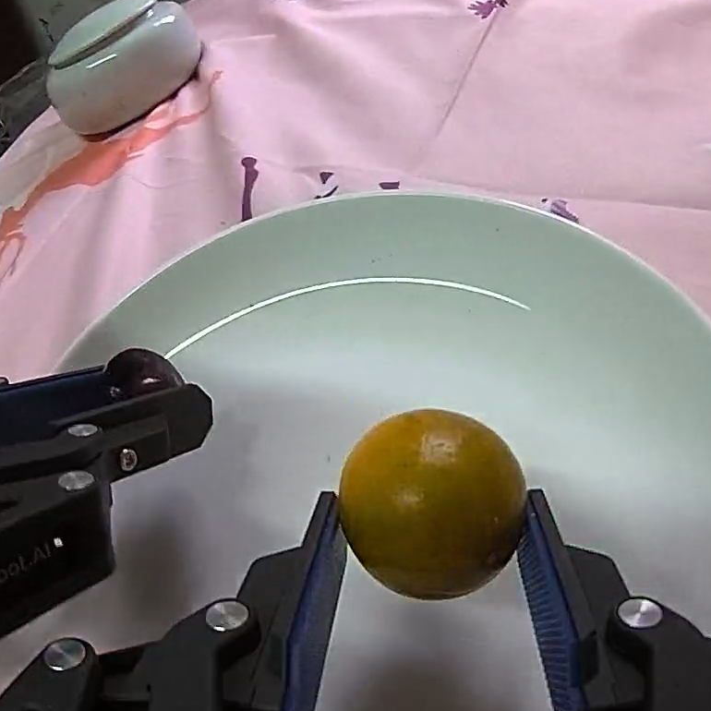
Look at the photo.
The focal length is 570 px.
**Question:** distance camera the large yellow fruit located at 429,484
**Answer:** 0.100 m

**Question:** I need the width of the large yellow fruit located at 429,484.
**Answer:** 0.035 m

